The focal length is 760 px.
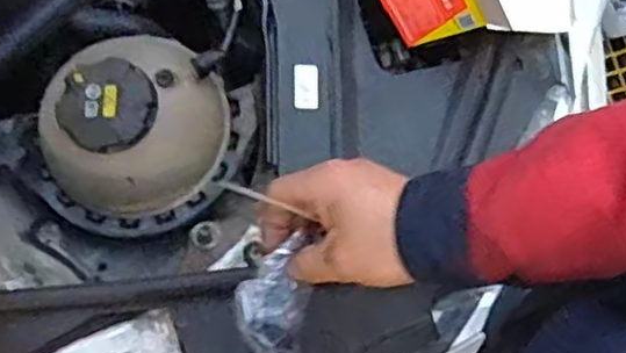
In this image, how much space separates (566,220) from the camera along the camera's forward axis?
0.40 metres

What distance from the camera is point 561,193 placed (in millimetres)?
401

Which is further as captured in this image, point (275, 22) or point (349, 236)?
point (275, 22)

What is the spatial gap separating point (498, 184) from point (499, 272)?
50 millimetres

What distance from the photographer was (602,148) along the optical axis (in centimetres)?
39.8

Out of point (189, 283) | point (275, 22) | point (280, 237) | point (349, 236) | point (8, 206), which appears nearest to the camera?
point (349, 236)

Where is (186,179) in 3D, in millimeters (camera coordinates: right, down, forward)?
(-117, 2, 740)

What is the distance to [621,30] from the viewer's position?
1.50 meters

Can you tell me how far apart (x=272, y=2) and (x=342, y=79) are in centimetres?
9.7

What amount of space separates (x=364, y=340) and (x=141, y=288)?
0.624 ft

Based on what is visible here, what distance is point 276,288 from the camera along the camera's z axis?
52.9 centimetres

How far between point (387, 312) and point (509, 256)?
0.28 m

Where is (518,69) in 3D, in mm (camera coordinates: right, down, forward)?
(206, -107, 740)

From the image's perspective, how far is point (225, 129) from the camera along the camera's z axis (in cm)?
77.6

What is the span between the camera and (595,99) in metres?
0.89

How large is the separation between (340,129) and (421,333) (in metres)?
0.20

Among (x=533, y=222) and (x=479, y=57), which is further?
(x=479, y=57)

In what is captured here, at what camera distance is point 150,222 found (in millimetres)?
776

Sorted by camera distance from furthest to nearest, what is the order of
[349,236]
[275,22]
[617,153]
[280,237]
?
[275,22], [280,237], [349,236], [617,153]

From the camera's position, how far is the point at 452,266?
445 mm

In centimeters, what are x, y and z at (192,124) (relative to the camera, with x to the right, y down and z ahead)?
(-11.0, -4.9, 72.5)

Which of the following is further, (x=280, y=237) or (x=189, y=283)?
(x=189, y=283)

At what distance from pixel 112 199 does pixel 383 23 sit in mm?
308
